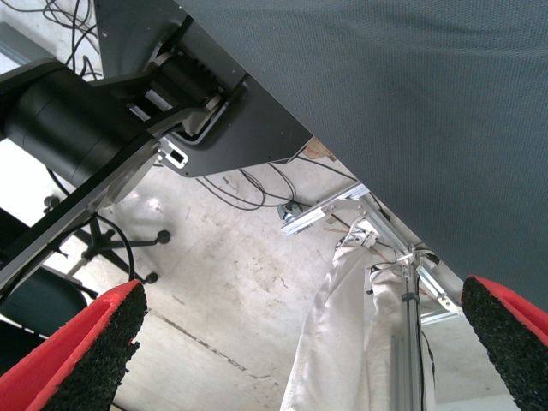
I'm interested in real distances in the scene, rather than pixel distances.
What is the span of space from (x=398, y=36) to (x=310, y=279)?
1662mm

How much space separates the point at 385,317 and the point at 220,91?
85.8 cm

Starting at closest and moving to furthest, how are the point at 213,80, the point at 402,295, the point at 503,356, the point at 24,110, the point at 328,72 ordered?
1. the point at 503,356
2. the point at 328,72
3. the point at 24,110
4. the point at 213,80
5. the point at 402,295

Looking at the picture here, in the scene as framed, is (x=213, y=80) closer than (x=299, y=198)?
Yes

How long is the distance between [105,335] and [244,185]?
1.412 metres

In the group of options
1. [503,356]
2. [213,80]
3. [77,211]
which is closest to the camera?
[503,356]

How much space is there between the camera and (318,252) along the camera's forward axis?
1600 millimetres

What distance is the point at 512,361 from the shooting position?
7.6cm

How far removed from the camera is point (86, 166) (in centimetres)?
42.0

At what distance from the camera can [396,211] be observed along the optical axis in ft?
0.660

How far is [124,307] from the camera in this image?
8.3cm

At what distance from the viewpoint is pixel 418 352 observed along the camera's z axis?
35.61 inches

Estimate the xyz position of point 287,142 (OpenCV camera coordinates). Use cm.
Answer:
(3.2, -18.7, 90.0)

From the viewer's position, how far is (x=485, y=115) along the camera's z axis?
15.6cm

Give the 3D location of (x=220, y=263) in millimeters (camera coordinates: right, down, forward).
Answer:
(-311, 294, 1877)

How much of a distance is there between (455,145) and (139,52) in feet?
2.870

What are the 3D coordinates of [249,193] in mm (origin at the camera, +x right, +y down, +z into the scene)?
(-116, -79, 1498)

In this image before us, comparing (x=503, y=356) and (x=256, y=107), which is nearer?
(x=503, y=356)

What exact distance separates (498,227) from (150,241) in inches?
74.15

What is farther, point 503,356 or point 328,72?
point 328,72

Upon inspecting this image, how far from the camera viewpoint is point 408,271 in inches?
47.15

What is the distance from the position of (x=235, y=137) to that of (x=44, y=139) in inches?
21.38

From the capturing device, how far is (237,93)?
33.24 inches
